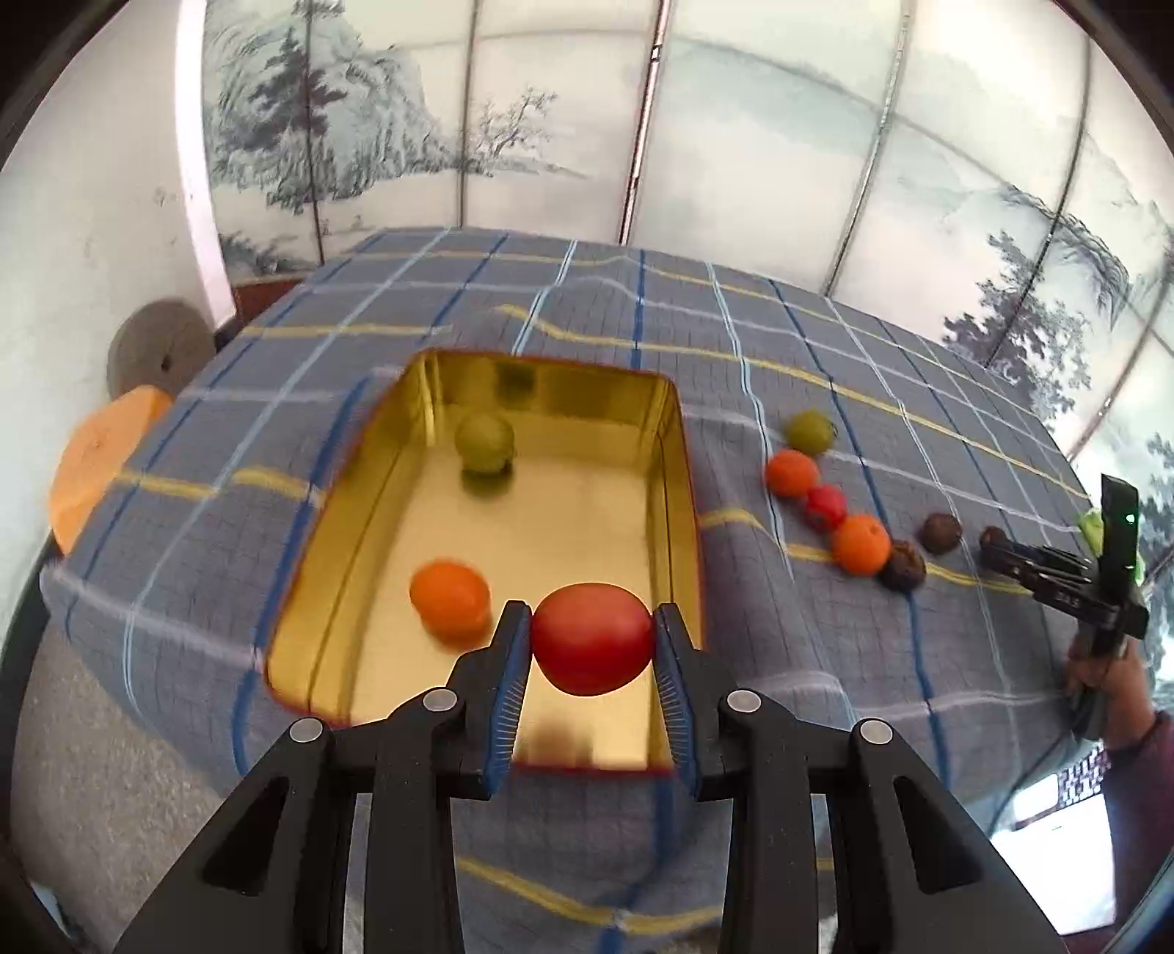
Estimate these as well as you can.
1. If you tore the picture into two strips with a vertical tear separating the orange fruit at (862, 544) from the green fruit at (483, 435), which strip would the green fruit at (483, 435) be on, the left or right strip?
left
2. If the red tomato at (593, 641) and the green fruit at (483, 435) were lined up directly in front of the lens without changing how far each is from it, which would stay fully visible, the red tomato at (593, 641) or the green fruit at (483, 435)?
the red tomato
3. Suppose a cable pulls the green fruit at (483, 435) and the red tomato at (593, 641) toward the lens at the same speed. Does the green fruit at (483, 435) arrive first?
no
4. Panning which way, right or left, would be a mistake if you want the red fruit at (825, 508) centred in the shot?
left
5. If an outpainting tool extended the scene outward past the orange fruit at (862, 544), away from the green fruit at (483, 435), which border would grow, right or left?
right
